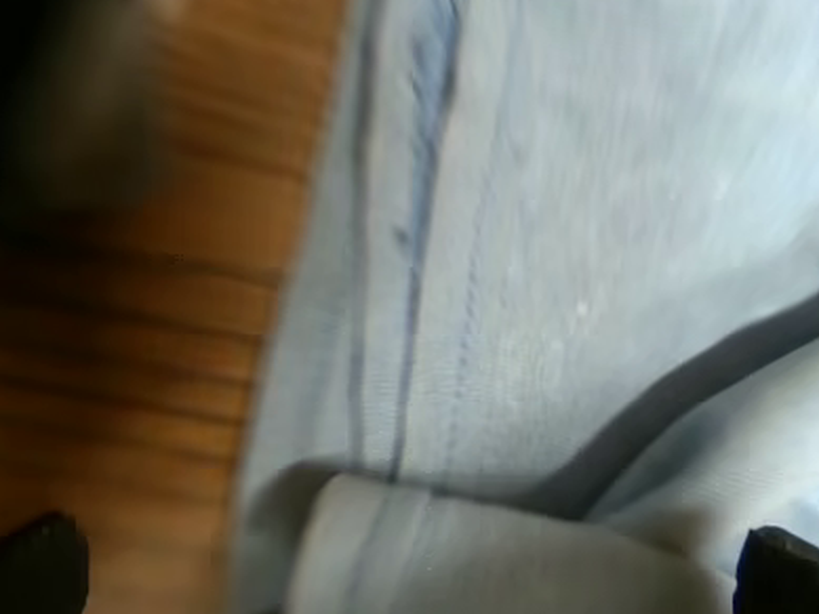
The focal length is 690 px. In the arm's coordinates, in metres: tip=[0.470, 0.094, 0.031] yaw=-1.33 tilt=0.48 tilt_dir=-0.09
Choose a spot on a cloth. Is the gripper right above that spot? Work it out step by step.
Cloth: pixel (687, 299)
Spot straight below the gripper: (385, 501)
Gap right in the image ≈ 0.059 m
Gap up in the image ≈ 0.037 m
Image right, in the arm's axes = (cos(yaw), sin(yaw)) = (cos(-1.33), sin(-1.33)) = (0.238, -0.971)
Image up, in the arm's axes = (-sin(yaw), cos(yaw)) = (0.971, 0.238)
Move = gap right × image right + gap up × image up = 0.059 × (0.238, -0.971) + 0.037 × (0.971, 0.238) = (0.050, -0.048) m
Target = tip + move = (0.470, 0.094) + (0.050, -0.048) = (0.520, 0.046) m
Distance to move = √(0.050² + (-0.048)²) = 0.069 m
Lined up (within 0.02 m)? 0.069 ≥ 0.02, so no
